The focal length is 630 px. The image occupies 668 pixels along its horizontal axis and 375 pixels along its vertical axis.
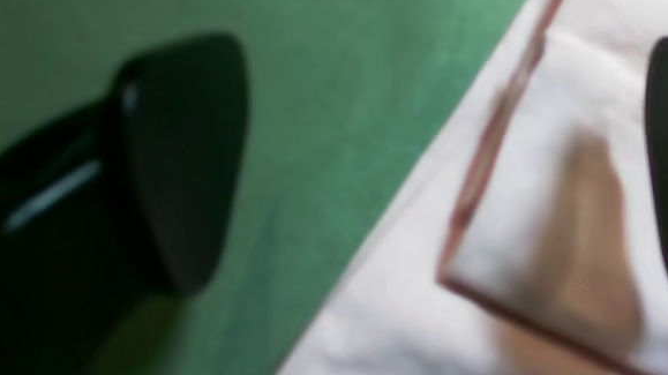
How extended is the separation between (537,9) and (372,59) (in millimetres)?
41

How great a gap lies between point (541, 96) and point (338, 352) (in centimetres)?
7.1

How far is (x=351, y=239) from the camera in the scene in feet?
0.455

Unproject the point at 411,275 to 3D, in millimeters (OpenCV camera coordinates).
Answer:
(17, 18, 134)

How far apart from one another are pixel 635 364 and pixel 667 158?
58 millimetres

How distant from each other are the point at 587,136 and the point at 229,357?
90 mm

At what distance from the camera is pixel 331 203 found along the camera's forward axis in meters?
0.140

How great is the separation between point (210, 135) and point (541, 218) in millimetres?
73

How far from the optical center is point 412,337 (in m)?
0.130

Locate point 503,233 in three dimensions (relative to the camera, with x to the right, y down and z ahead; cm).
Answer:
(3.7, 1.0, 13.3)

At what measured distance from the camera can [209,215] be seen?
0.099 metres

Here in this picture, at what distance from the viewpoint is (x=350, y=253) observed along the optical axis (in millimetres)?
138

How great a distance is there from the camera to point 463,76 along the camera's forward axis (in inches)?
5.52

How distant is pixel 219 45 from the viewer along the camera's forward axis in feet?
0.325

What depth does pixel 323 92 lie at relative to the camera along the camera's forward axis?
0.469 ft

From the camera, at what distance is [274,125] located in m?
0.143

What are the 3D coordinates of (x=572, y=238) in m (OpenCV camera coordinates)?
(0.052, 0.011, 0.131)

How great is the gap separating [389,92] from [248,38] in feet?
0.113
